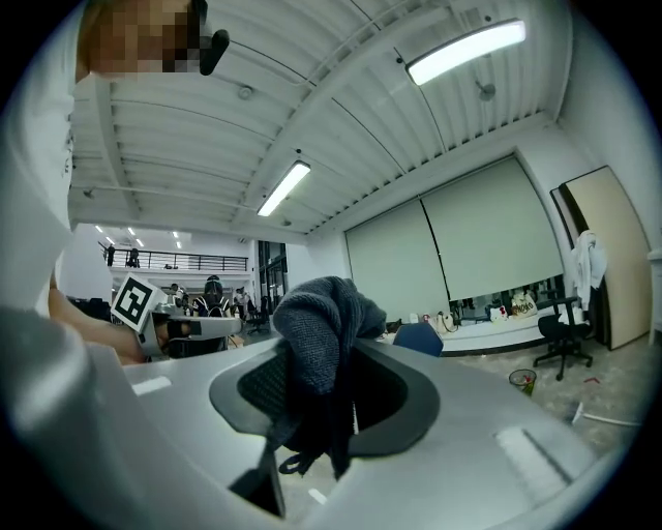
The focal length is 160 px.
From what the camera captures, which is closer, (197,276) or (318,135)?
(318,135)

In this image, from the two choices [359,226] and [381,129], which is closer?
[381,129]

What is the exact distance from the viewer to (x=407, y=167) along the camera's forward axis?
83.70 inches

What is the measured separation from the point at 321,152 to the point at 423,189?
177.6 cm

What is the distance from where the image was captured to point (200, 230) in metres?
2.588

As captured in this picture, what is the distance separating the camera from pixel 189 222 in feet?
7.949

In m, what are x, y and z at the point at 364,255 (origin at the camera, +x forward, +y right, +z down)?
(3.237, 0.797, -0.156)

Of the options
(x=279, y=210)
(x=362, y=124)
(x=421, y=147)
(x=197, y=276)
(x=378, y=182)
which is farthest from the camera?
(x=197, y=276)

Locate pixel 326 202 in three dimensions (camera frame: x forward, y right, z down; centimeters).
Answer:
(292.4, -0.8, -116.9)

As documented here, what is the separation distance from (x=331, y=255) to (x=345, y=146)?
2.321m

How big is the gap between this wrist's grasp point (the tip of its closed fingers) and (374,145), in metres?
2.334

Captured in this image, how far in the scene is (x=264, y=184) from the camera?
2112 millimetres

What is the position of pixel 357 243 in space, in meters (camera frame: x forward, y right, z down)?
(3.380, 0.671, -0.412)

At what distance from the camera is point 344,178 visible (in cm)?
231.0

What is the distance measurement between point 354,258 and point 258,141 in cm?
274.9

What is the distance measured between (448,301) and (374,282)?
4.515 feet

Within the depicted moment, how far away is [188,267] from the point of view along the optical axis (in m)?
4.614

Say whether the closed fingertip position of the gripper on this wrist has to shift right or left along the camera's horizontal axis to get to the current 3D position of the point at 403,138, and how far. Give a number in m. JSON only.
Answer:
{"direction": "right", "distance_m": 1.004}

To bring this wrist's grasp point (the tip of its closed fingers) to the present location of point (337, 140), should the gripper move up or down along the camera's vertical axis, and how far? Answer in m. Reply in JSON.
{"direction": "up", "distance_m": 1.526}

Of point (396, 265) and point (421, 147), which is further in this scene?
point (396, 265)

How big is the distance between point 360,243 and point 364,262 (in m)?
0.418

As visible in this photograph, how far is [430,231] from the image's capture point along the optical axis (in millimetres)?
2275

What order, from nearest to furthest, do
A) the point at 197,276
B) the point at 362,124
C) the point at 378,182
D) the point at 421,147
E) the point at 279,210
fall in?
the point at 362,124
the point at 421,147
the point at 378,182
the point at 279,210
the point at 197,276

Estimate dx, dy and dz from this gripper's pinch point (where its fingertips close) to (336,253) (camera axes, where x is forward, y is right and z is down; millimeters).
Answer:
(3421, 231, -268)

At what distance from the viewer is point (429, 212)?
7.446 ft

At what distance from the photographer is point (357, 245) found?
3.378m

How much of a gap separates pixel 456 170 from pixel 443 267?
1514mm
